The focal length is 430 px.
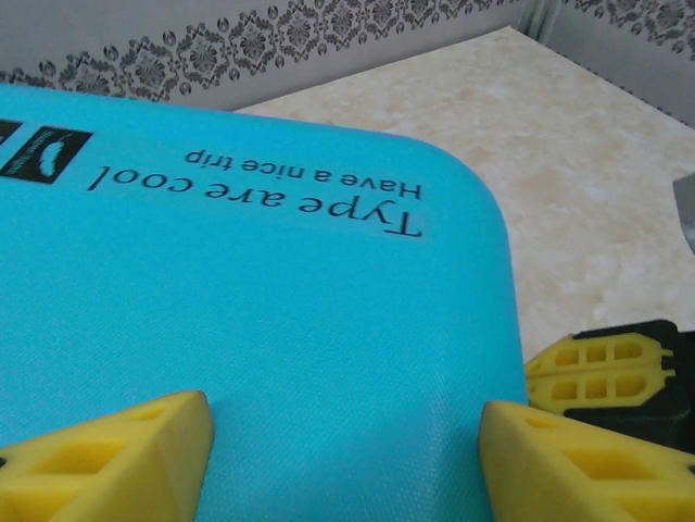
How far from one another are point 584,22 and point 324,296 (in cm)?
72.0

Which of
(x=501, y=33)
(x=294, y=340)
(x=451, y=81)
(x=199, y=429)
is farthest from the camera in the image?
(x=501, y=33)

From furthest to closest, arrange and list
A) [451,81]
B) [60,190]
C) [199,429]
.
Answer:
[451,81]
[60,190]
[199,429]

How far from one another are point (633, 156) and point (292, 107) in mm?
377

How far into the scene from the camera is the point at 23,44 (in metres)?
0.391

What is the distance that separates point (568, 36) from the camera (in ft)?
2.134

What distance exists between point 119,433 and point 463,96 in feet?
1.742

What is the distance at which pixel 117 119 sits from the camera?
157 mm

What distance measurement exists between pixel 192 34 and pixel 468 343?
1.564ft

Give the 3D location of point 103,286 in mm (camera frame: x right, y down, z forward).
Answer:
(-64, 6, 115)

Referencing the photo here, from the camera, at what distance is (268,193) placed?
0.142 metres

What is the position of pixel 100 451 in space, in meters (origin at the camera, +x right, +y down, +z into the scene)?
(-0.040, 0.032, 0.071)

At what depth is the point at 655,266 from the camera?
36.1 cm

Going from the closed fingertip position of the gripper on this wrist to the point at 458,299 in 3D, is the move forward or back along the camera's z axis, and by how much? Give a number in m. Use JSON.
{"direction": "forward", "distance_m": 0.028}

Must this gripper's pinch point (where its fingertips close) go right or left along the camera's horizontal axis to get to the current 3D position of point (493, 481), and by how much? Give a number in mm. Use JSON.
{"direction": "right", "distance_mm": 31}

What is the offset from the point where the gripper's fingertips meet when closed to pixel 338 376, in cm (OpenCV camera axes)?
(-0.1, -0.7, 1.2)

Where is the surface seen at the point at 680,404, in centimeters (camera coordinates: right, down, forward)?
(10.9, 4.5, 13.5)

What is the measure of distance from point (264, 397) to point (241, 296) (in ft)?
0.096

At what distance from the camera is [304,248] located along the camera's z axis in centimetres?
12.9

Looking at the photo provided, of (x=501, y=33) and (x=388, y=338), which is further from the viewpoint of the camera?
(x=501, y=33)

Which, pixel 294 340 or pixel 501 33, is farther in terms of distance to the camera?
pixel 501 33

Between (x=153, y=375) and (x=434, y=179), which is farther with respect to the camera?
(x=434, y=179)

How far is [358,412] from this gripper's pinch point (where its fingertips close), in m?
0.008

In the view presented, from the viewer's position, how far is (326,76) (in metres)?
0.572

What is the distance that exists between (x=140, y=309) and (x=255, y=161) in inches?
2.58

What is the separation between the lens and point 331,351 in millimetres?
110

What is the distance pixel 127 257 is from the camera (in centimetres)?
12.2
